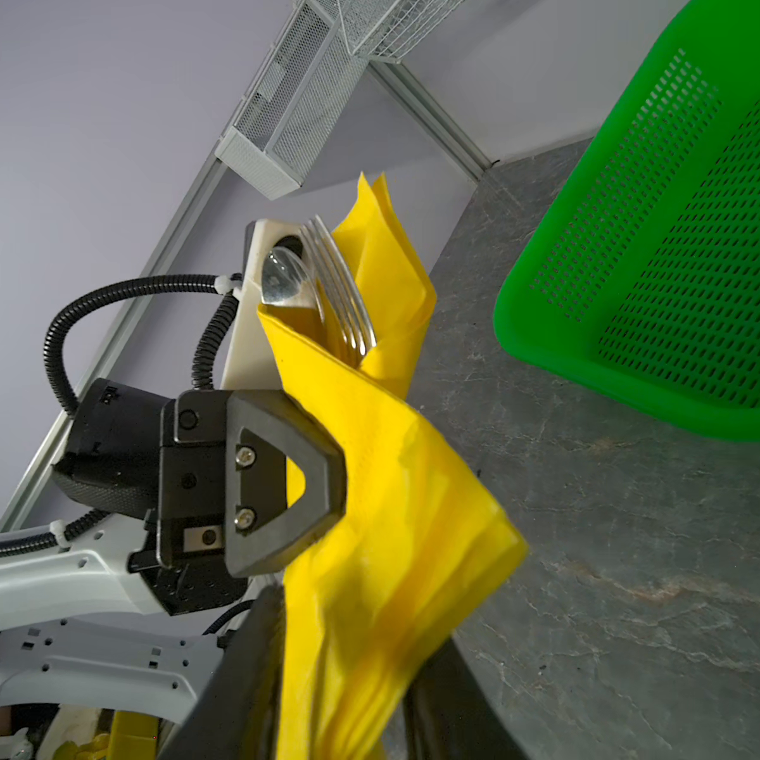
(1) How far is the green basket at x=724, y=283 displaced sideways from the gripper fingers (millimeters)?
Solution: Right 315 millimetres.
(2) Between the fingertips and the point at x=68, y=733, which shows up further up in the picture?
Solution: The fingertips.
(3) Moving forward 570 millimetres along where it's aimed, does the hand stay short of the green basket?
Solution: Nope.
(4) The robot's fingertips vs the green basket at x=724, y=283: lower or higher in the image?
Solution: Lower.
